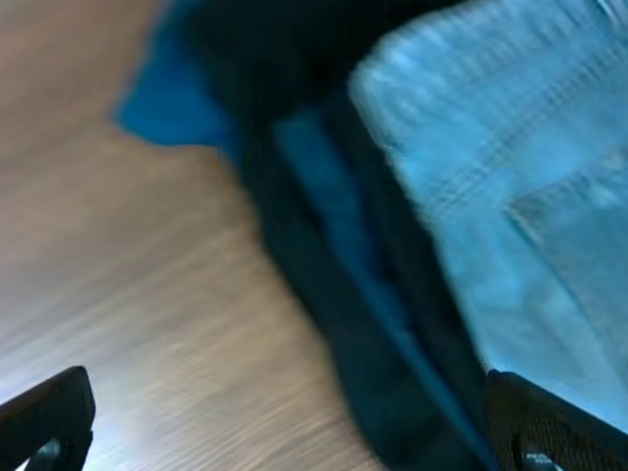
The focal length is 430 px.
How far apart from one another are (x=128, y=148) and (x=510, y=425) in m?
0.300

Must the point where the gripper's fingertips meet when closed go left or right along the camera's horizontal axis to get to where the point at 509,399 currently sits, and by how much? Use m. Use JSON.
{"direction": "right", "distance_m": 0.043}

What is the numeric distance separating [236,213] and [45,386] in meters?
0.221

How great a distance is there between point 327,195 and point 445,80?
88mm

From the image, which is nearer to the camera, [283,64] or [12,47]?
[283,64]

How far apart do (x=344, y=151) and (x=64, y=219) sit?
0.207 m

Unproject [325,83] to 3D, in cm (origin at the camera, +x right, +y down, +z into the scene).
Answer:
(0.6, -9.1, 25.3)

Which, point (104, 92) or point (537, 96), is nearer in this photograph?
point (537, 96)

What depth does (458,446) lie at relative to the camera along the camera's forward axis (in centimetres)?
22.8

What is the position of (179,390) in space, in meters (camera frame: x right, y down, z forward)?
(-0.087, 0.100, 0.271)

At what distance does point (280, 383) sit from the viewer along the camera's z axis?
0.271 m

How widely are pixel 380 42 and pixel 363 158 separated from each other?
8.0 cm

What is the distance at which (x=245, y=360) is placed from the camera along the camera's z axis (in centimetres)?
27.4

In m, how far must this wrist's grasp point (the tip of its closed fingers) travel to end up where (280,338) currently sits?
0.186

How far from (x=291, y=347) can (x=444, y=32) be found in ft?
0.672

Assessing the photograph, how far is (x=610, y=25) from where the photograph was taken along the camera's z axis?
212 millimetres

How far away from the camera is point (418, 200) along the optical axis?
0.228 m

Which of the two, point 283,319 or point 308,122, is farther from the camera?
point 283,319

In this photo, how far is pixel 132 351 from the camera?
277 mm

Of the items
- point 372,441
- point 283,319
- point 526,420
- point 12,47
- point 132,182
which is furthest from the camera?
point 12,47

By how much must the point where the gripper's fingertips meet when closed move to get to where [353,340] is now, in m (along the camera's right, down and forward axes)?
(0.027, 0.027, 0.156)

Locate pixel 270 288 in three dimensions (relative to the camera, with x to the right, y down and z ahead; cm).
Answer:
(-3.0, 3.5, 28.4)

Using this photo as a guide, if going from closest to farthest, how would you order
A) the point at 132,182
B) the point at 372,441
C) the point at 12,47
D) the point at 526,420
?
the point at 526,420
the point at 372,441
the point at 132,182
the point at 12,47

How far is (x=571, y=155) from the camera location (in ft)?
0.703

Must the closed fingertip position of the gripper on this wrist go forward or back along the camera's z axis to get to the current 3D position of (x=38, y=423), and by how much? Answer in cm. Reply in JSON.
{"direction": "back", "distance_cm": 2.2}

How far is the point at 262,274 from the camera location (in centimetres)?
28.6

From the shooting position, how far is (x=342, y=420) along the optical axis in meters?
0.266
